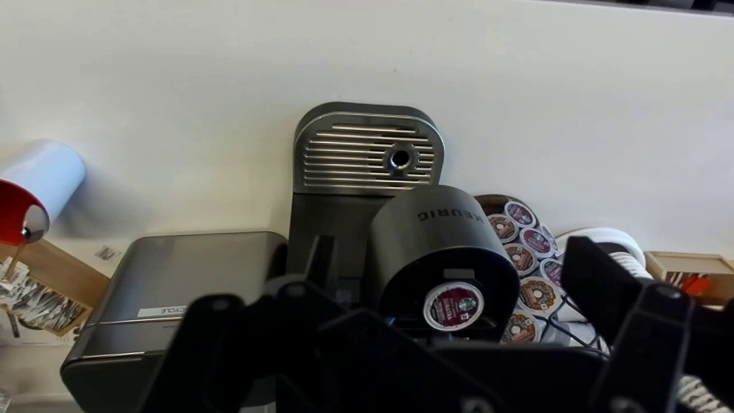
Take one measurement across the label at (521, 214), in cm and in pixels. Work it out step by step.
Physical size ≈ 4.9 cm
Edge pixels: (507, 203), (534, 225)
Apparent size = √((534 − 507)² + (225 − 203)²) = 35 px
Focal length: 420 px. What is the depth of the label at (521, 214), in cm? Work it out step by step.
Depth = focal length × physical size ÷ apparent size = 420 × 4.9 ÷ 35 = 58.8 cm
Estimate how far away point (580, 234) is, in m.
0.715
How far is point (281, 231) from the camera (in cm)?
65.4
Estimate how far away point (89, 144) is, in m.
0.544
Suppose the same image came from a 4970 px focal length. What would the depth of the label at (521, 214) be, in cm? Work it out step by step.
Depth = focal length × physical size ÷ apparent size = 4970 × 4.9 ÷ 35 = 695.8 cm
